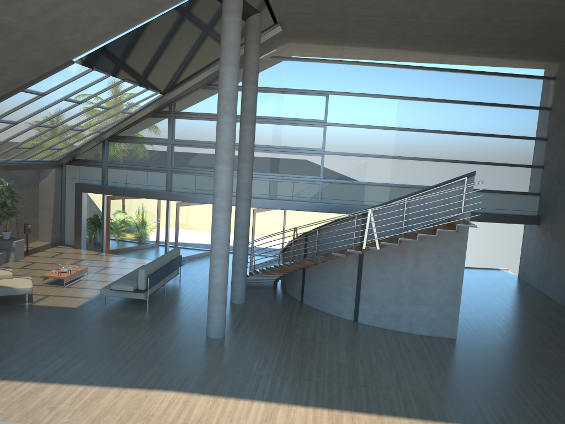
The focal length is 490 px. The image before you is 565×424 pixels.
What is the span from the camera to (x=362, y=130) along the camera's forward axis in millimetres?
15426

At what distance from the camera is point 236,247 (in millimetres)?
11924

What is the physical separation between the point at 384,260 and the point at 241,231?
11.4ft

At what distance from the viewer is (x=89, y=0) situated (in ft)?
25.0

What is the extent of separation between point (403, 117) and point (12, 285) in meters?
11.8

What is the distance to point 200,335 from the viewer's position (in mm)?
9844

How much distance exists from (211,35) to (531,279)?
1266cm

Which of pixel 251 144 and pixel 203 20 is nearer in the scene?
pixel 203 20

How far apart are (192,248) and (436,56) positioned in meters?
10.1

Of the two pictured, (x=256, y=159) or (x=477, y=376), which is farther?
(x=256, y=159)

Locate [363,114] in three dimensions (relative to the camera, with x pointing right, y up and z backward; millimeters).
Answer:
(2539, 3059, -15369)

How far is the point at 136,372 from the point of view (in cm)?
807

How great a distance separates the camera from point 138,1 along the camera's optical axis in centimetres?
833

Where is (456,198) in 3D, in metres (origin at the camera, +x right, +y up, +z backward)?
(3.65, 0.28, -10.28)

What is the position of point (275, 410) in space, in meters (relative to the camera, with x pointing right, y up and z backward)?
(-0.11, -2.91, -7.18)

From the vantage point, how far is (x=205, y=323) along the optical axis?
10580 millimetres

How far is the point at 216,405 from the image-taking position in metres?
7.21

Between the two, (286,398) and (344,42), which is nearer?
(286,398)

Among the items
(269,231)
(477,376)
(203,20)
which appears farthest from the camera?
(269,231)

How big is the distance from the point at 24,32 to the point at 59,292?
662 centimetres

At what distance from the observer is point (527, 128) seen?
1579cm

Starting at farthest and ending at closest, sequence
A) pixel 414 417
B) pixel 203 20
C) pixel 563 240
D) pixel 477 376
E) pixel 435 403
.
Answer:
pixel 563 240 → pixel 203 20 → pixel 477 376 → pixel 435 403 → pixel 414 417

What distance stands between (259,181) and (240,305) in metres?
4.97
